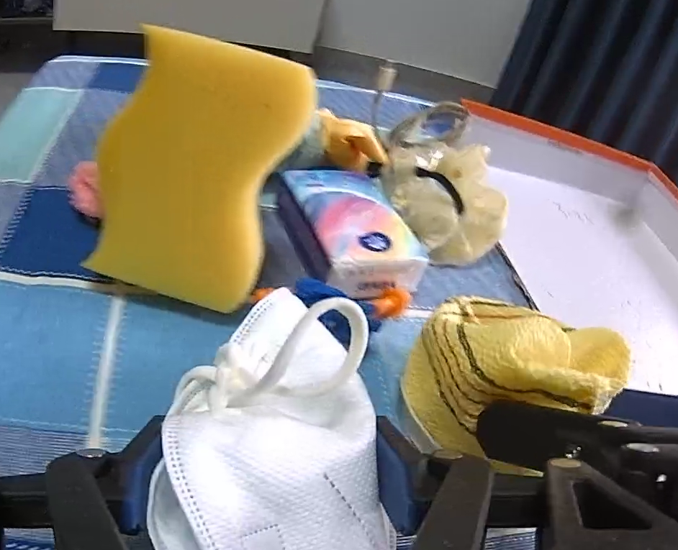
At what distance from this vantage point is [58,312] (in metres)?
0.180

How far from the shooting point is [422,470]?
0.107 metres

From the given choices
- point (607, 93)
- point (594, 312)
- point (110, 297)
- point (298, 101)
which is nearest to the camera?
point (298, 101)

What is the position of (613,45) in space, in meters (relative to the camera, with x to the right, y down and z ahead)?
(0.690, -0.569, 1.126)

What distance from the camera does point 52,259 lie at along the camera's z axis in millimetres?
199

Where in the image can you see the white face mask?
[273, 464]

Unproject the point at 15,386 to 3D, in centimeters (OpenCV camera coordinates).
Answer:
(-10.5, 3.6, 15.1)

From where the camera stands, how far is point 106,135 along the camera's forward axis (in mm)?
170

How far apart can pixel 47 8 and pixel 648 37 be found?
53.11 inches

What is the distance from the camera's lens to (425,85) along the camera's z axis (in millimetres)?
1637

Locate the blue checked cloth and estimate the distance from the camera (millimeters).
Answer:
[0,305], 173 millimeters

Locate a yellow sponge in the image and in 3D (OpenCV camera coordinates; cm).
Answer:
[194,190], at (-4.8, -2.9, 17.7)

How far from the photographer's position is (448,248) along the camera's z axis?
265 millimetres

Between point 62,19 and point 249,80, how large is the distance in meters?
1.037

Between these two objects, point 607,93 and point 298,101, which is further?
point 607,93

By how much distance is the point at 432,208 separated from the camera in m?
0.258

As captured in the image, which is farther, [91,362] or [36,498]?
[91,362]

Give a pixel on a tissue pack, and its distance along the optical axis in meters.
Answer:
(360,241), 0.223 meters

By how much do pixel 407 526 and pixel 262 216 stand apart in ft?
0.636

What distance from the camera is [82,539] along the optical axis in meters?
0.065

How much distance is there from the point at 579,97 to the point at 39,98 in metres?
1.282
